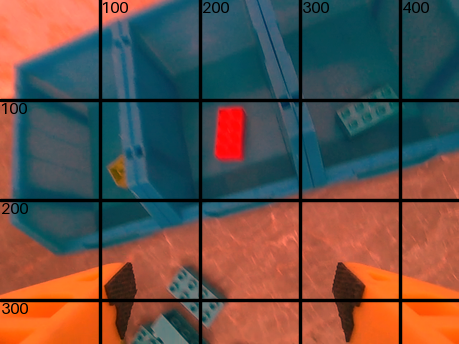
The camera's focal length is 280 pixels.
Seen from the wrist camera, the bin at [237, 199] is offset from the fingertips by 0.4 cm to the right.
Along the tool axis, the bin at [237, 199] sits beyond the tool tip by 17.8 cm.
